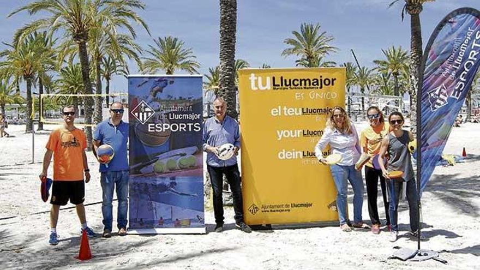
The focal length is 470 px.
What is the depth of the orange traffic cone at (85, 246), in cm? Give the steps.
Opposite edges: (85, 229), (80, 260)
Physical size ≈ 36.3 cm
Size in the image = √((85 − 80)² + (260 − 229)²) = 31 px
Depth = focal length × physical size / size in the image = 470 × 36.3 / 31 = 550.4 cm
